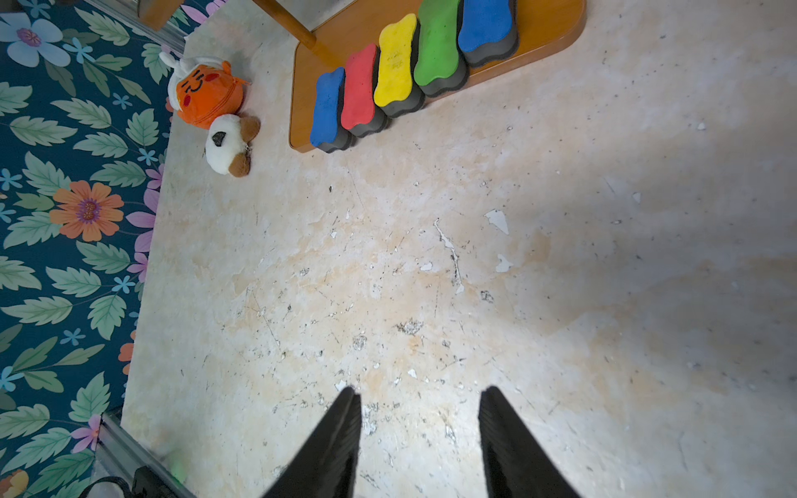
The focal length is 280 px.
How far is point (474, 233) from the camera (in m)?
0.202
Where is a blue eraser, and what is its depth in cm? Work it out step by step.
Location: (330, 137)
Edges: (324, 74), (332, 151)
Size in pixels = √((332 − 324)² + (151 − 74)²) = 77 px
Physical size ≈ 7.4 cm
Distance from the camera = focal length × physical size / size in pixels = 280 × 7.4 / 77 = 26.9 cm
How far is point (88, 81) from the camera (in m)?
0.533
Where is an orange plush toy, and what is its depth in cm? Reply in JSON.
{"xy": [206, 92], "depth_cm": 37.1}
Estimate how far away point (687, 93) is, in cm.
15.0
